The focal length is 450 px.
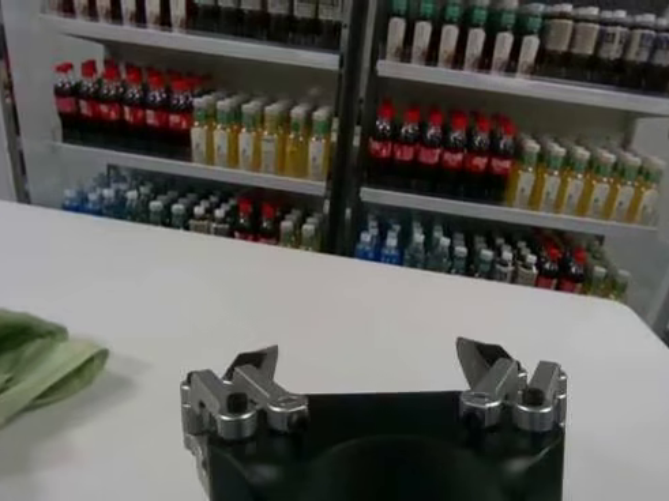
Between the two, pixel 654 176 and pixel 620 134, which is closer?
pixel 654 176

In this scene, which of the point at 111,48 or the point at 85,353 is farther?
the point at 111,48

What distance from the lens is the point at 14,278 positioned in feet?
1.715

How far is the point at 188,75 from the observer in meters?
1.437

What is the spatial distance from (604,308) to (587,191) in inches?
31.91

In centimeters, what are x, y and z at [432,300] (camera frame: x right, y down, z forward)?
(12.8, 6.5, 58.1)

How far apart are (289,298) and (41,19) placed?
1.341 metres

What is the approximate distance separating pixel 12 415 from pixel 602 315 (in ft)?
2.139

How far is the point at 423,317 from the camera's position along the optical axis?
1.758 ft

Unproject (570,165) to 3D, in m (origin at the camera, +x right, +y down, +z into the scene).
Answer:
(0.692, -0.249, 1.285)

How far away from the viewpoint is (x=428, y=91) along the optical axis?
1.503 meters

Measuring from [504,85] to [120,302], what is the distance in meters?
1.115

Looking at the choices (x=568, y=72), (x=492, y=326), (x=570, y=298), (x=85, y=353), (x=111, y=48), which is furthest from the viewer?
(x=111, y=48)

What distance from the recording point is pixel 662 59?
116.6cm

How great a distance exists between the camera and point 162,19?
1335 millimetres

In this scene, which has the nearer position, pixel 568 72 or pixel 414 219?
pixel 568 72

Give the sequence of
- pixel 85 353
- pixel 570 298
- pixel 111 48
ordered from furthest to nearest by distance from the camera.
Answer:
pixel 111 48 → pixel 570 298 → pixel 85 353

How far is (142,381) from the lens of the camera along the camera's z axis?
39.2 centimetres

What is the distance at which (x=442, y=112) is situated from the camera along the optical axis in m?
1.499

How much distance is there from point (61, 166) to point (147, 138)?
0.349 metres

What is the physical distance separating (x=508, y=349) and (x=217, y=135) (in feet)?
3.756

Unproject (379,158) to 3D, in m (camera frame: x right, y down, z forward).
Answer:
(0.135, -0.271, 1.336)

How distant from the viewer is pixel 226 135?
1.387 metres
